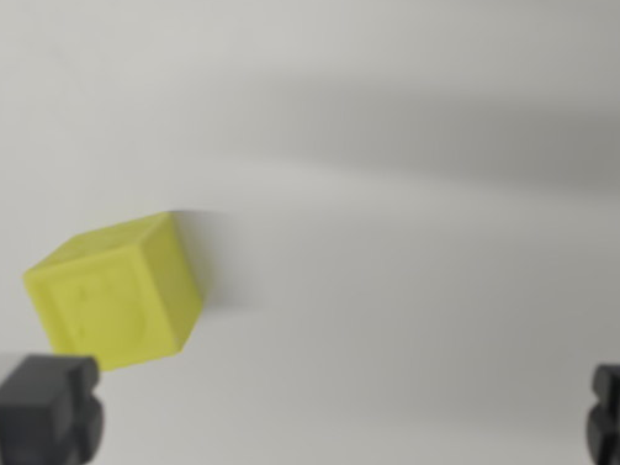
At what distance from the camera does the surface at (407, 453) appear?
approximately 35.6cm
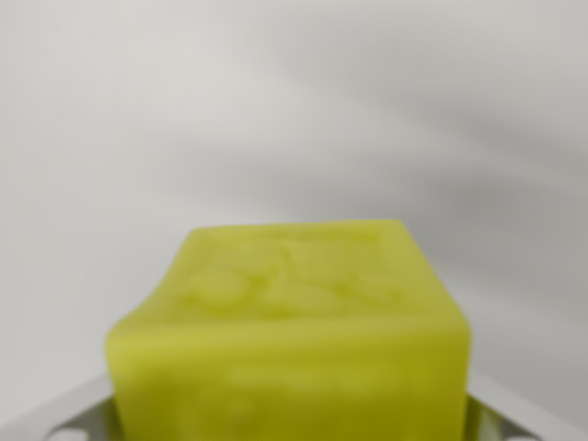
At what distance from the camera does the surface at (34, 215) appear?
approximately 30.9cm
